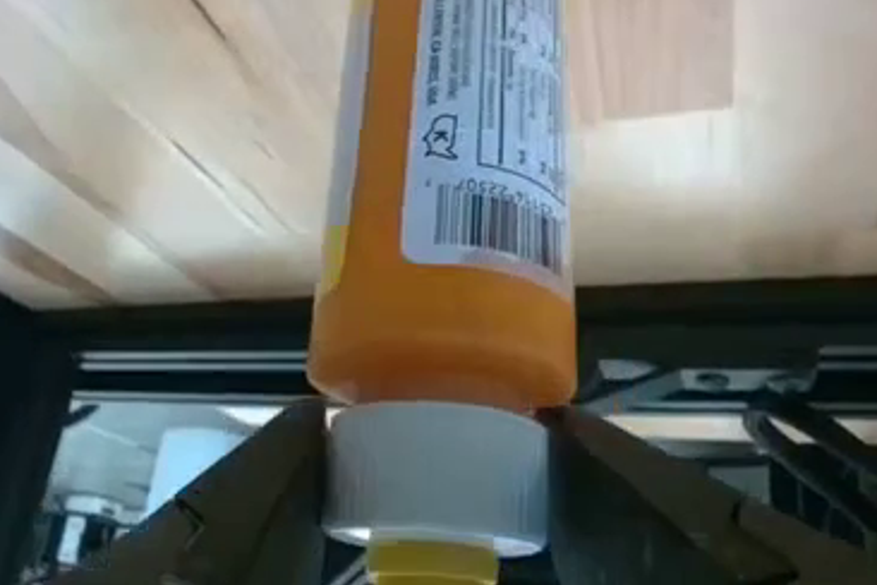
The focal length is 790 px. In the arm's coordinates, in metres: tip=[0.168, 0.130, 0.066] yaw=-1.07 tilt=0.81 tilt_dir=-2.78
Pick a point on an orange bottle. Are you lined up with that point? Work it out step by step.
Orange bottle: pixel (456, 145)
Going straight down, the gripper lands at: (498, 24)
Error right in the picture ≈ -0.006 m
Error up in the picture ≈ 0.027 m, ignoring height (the point only appears below the landing spot because of the viewpoint)
Picture right, in the arm's axes = (cos(yaw), sin(yaw)) = (cos(-1.07), sin(-1.07)) = (0.480, -0.877)
Picture up, in the arm's axes = (-sin(yaw), cos(yaw)) = (0.877, 0.480)
Move = error right * picture right + error up * picture up = -0.006 * (0.480, -0.877) + 0.027 * (0.877, 0.480) = (0.021, 0.018) m
Target = tip + move = (0.168, 0.130) + (0.021, 0.018) = (0.189, 0.148) m
Length of the move = sqrt(0.021^2 + 0.018^2) = 0.028 m
Lined up (within 0.02 m)? 0.028 >= 0.02, so no
